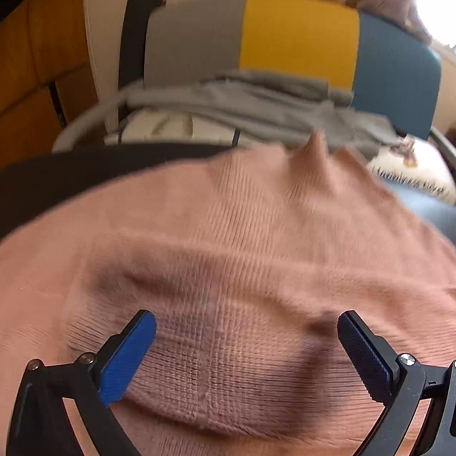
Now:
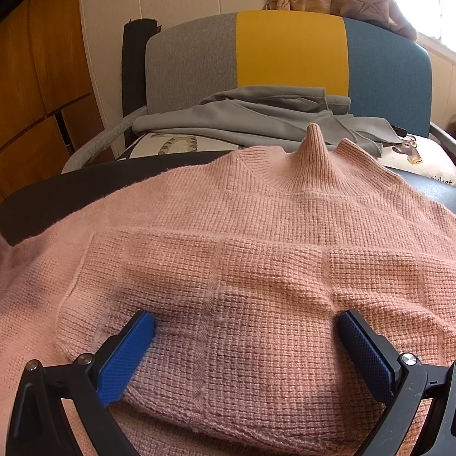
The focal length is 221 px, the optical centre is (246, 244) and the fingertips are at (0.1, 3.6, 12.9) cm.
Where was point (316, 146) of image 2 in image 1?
[317, 156]
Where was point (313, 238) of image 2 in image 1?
[306, 254]
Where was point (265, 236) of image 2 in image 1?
[262, 249]
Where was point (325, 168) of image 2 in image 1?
[323, 180]
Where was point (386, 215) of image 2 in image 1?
[376, 233]
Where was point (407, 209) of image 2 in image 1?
[396, 228]
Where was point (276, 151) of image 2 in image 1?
[276, 155]
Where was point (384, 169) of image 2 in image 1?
[380, 184]
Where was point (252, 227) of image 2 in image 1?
[250, 237]
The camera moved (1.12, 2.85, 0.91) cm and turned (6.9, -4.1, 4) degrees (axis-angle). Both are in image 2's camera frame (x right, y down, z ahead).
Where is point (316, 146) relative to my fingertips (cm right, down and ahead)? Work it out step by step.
Match in image 1: (317, 156)
Lens distortion: noticeable, but triangulation still works here
With the camera's turn undone = (317, 156) rotated by (-6.9, 4.1, -4) degrees = (326, 179)
Disparity in y = 179 - 146 = 33 px
Pixels from centre = 179 - 244 = -65 px
Depth = (focal length * move down - pixels from centre * move ahead) / disparity = (221 * 2.85 - (-65) * 0.91) / 33 = (629.85 - (-59.15)) / 33 = 689 / 33 = 20.9 cm
Right of the camera ~ 7.4 cm
Down from the camera ~ -10.4 cm
Offset = (right, down, depth) - fingertips = (7.4, -10.4, 20.9) - (0.1, 3.6, 12.9) = (7.3, -14.0, 8.0) cm
Between the fingers? no
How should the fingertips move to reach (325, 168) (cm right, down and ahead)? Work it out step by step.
Match in image 1: (323, 180)
Lens distortion: noticeable, but triangulation still works here
With the camera's turn undone = (323, 180) rotated by (-6.9, 4.1, -4) degrees = (335, 201)
Disparity in y = 201 - 168 = 33 px
Pixels from centre = 201 - 244 = -43 px
Depth = (focal length * move down - pixels from centre * move ahead) / disparity = (221 * 2.85 - (-43) * 0.91) / 33 = (629.85 - (-39.13)) / 33 = 668.98 / 33 = 20.3 cm
Right of the camera ~ 7.9 cm
Down from the camera ~ -7.7 cm
Offset = (right, down, depth) - fingertips = (7.9, -7.7, 20.3) - (0.1, 3.6, 12.9) = (7.8, -11.3, 7.4) cm
Between the fingers? no
